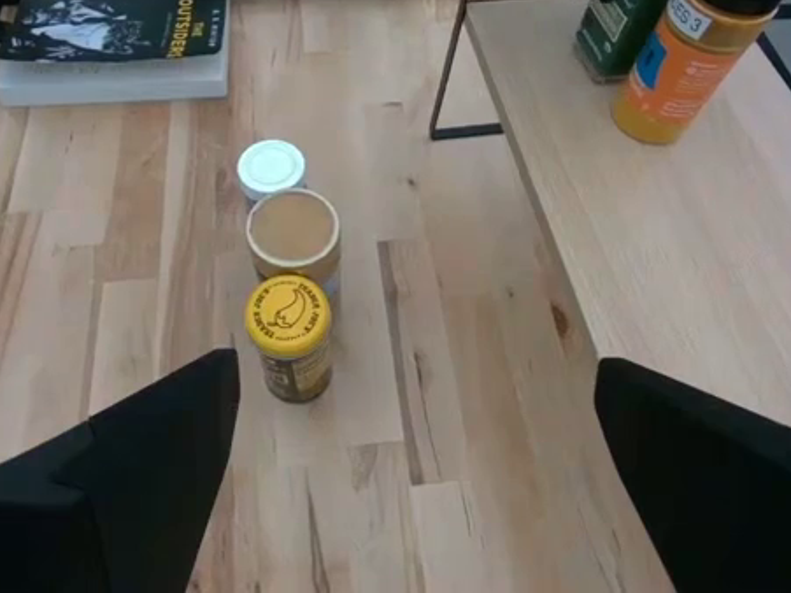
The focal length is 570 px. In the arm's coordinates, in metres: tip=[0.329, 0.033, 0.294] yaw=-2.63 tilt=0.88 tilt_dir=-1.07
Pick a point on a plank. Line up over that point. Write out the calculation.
Plank: pixel (681, 260)
Where the gripper would land: (383, 542)
Offset right in the picture ≈ 0.160 m
Offset up in the picture ≈ 0.125 m
Picture right, in the arm's axes = (cos(yaw), sin(yaw)) = (cos(-2.63), sin(-2.63)) = (-0.872, -0.490)
Picture up, in the arm's axes = (-sin(yaw), cos(yaw)) = (0.490, -0.872)
Move = offset right * picture right + offset up * picture up = 0.160 * (-0.872, -0.490) + 0.125 * (0.490, -0.872) = (-0.078, -0.187) m
New position = tip + move = (0.329, 0.033) + (-0.078, -0.187) = (0.251, -0.154) m
Length of the move = sqrt((-0.078)^2 + (-0.187)^2) = 0.203 m
Lined up already (within 0.02 m)? 0.203 >= 0.02, so no
